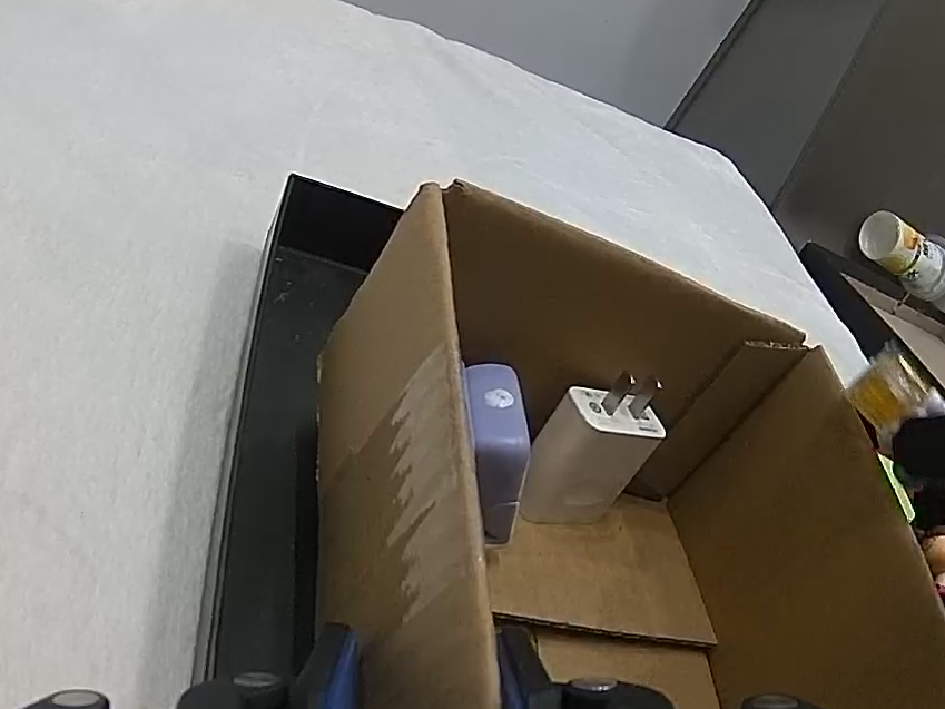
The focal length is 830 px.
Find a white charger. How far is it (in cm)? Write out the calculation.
Pixel: (597, 436)
Endpoints: (536, 521), (639, 383)
Apparent span = √((639 - 536)² + (521 - 383)²) = 172 px
Actual span ≈ 6.0 cm
Distance = focal length · actual span / apparent span = 830 · 6.0 / 172 = 29.0 cm
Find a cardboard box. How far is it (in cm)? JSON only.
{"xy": [758, 558], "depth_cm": 27.4}
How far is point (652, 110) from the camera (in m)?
1.717
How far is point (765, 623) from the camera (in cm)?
26.2
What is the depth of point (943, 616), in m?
0.202
